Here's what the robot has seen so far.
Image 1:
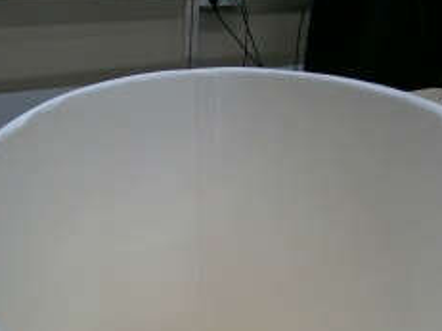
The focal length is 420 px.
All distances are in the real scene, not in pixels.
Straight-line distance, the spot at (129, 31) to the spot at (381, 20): 0.85 m.
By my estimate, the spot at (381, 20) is 1.30 m from the camera.
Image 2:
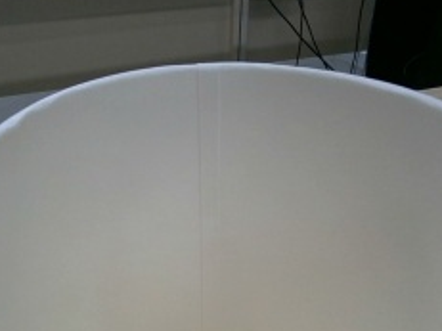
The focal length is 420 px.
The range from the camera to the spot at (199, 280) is 0.16 m.
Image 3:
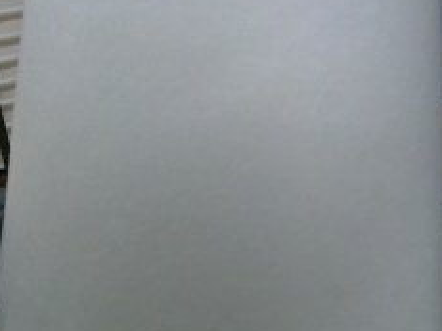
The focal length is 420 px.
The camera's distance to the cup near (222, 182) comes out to 0.05 m.
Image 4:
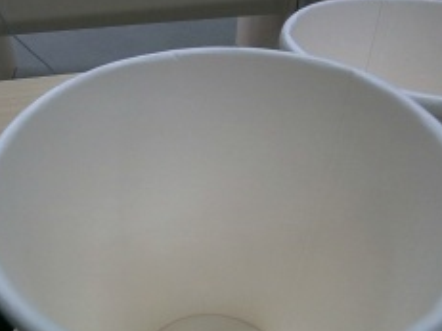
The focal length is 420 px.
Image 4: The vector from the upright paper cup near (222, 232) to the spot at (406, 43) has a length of 0.10 m.
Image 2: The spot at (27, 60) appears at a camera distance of 1.33 m.
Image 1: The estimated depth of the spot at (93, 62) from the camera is 1.52 m.
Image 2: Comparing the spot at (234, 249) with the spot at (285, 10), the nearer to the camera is the spot at (234, 249).
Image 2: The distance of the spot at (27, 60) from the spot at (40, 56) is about 0.05 m.
